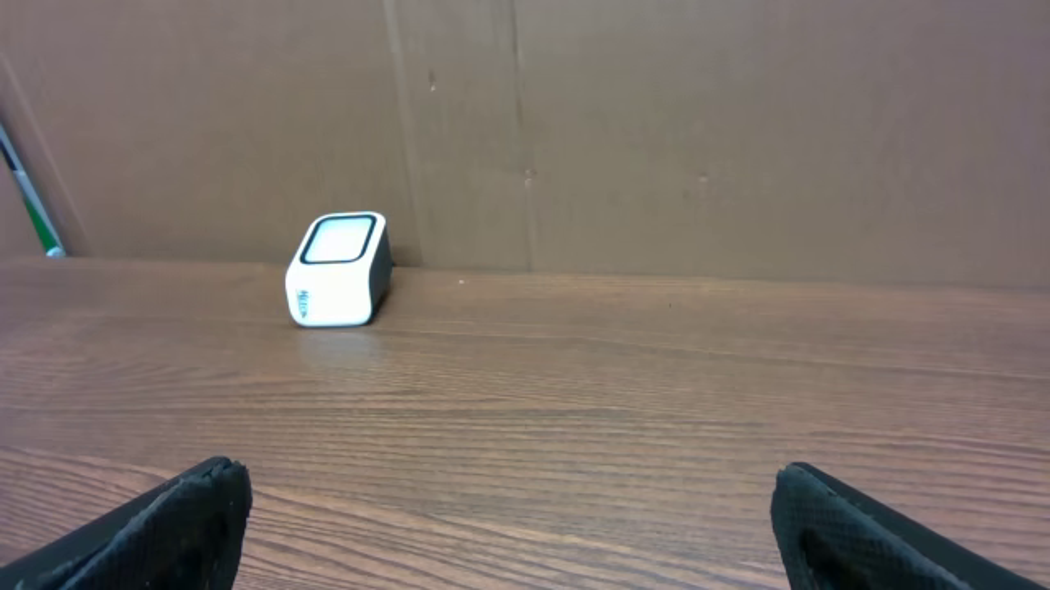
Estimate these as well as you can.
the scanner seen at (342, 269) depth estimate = 541 millimetres
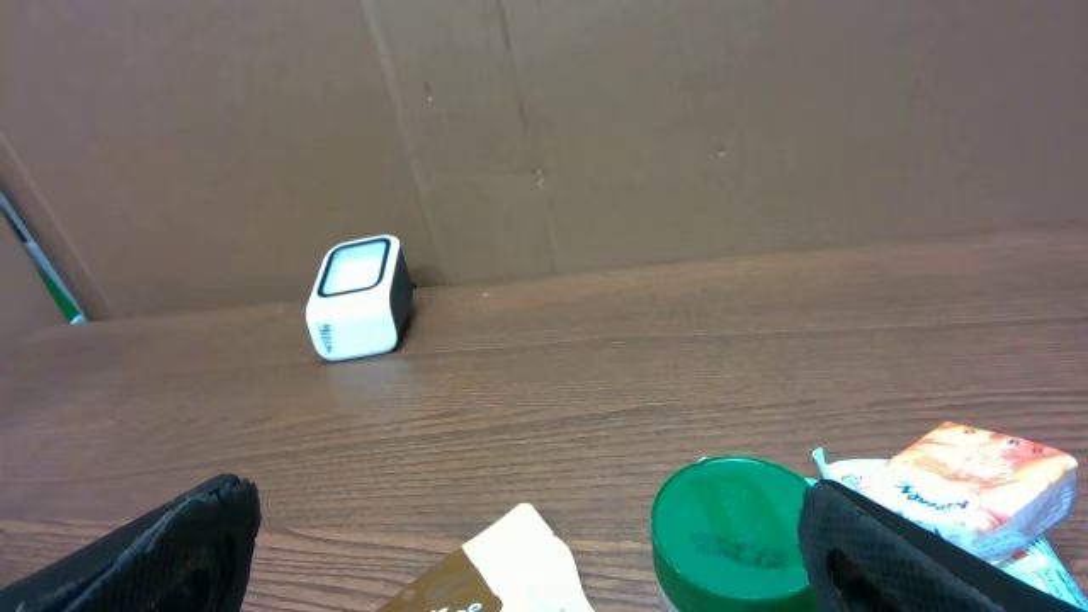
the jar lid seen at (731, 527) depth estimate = 197 millimetres
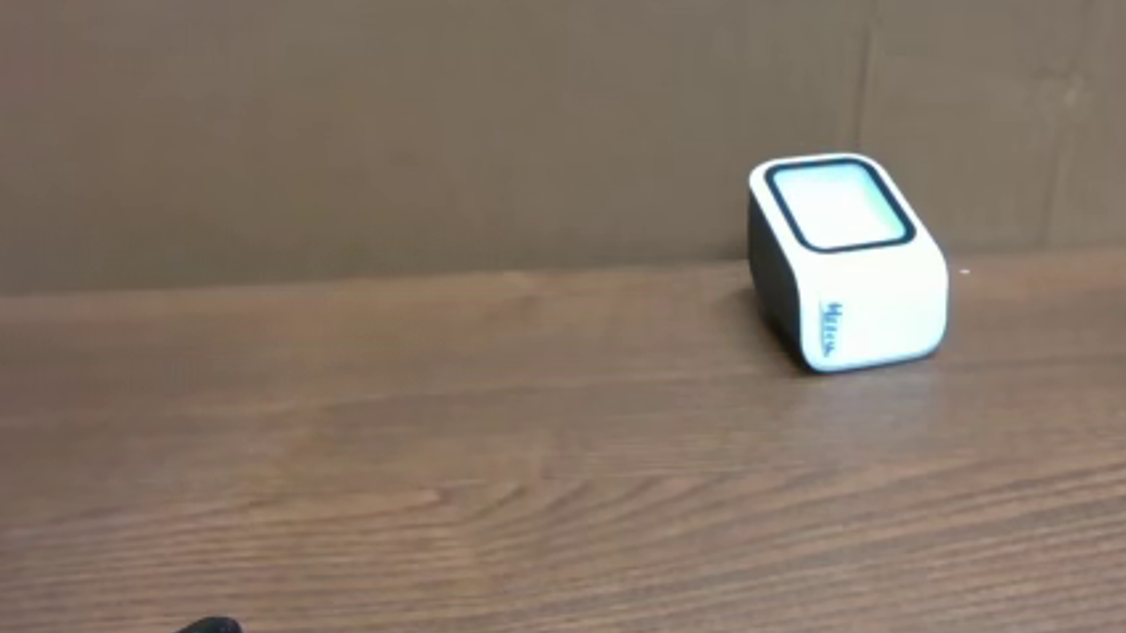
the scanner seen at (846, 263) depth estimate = 466 millimetres
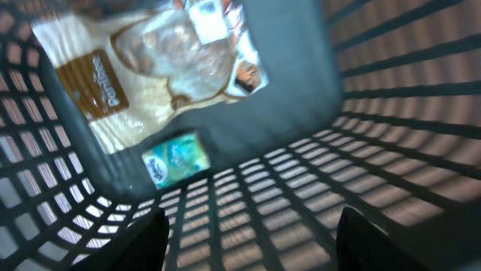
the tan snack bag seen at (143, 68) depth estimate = 276 millimetres
